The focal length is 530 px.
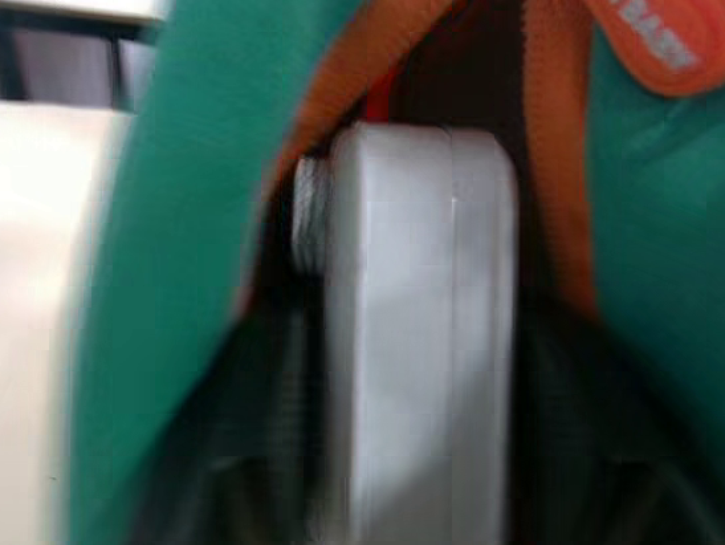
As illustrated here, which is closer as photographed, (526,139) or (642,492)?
(642,492)

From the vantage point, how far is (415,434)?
2.80 inches

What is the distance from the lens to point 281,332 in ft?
0.24

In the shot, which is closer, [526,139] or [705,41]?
[705,41]

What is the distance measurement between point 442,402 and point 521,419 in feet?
0.04

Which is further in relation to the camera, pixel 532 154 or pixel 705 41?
pixel 532 154

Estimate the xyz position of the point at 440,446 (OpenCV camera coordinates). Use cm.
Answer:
(1.1, 2.4, 7.2)

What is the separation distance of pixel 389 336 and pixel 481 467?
0.02m

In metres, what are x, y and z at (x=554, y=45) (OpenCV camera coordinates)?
(0.031, -0.037, 0.083)

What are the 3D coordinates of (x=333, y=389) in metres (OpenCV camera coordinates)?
(-0.004, 0.017, 0.075)

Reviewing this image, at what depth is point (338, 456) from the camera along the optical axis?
73 mm

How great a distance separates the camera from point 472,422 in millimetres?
73

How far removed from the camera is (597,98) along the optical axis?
8.1 cm

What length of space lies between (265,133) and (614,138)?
52 mm

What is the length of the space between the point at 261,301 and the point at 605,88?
2.48 inches

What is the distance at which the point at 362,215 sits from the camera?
0.242 feet

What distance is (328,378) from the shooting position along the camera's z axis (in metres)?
0.08

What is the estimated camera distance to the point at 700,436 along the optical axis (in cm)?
6.7

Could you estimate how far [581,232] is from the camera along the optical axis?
0.265 ft

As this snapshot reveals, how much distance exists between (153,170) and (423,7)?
0.04 meters
